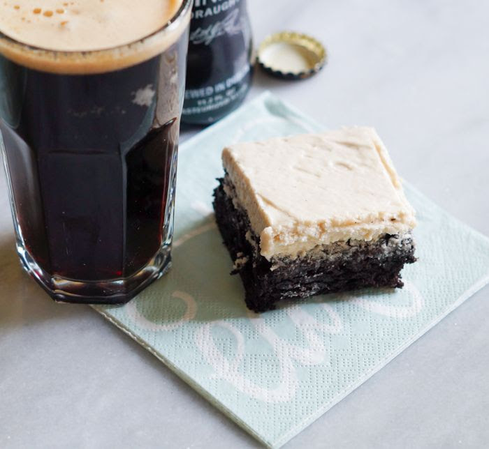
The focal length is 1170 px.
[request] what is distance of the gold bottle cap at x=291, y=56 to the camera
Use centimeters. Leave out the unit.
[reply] 55.3
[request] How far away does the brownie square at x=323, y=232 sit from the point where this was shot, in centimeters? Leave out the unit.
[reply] 41.8
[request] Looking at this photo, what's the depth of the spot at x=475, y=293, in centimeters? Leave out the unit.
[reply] 45.3
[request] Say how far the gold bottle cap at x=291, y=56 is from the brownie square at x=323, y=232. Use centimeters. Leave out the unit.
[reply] 15.8
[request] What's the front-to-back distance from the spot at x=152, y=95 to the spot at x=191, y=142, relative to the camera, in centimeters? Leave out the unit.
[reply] 11.0
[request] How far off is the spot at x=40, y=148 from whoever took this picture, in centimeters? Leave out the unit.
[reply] 38.7
